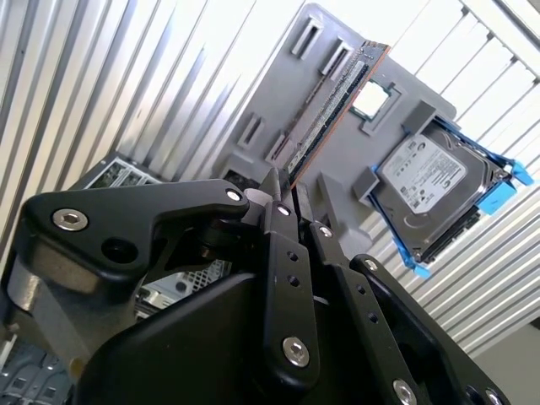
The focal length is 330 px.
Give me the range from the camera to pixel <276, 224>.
Approximately 10.7 centimeters.
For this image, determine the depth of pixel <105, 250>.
Approximately 6.7 centimeters.
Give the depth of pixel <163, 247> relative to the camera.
9.1 centimeters.
